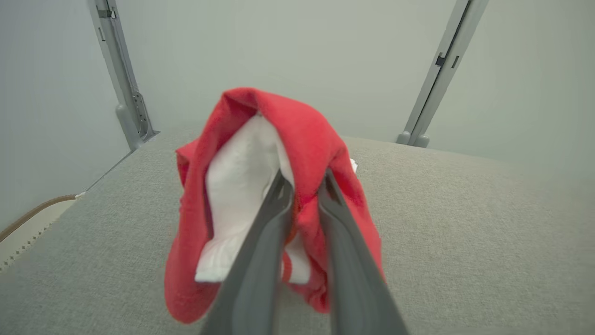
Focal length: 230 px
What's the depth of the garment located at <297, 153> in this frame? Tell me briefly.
From the lens, the garment located at <297, 153> is about 8.5 centimetres away.

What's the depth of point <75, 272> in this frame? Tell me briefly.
From the lens, point <75, 272> is about 20.2 centimetres away.

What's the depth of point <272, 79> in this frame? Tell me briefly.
From the lens, point <272, 79> is about 74.8 centimetres away.

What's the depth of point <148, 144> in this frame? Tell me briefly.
From the lens, point <148, 144> is about 39.6 centimetres away.

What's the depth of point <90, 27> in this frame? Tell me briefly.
From the lens, point <90, 27> is about 56.5 centimetres away.

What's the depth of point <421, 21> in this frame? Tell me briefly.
From the lens, point <421, 21> is about 61.0 centimetres away.

